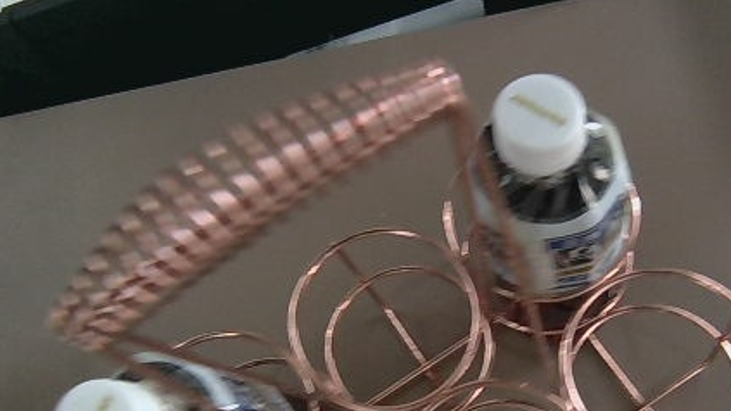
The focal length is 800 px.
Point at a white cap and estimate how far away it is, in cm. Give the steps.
Position in the image: (540, 113)
Edges: (538, 75), (538, 177)
Size in pixels = 177 - 75 = 102 px
True size ≈ 3.4 cm
Distance from the camera = focal length × true size / size in pixels = 800 × 3.4 / 102 = 26.7 cm
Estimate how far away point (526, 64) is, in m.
0.519
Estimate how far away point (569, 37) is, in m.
0.522
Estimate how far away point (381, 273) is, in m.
0.483
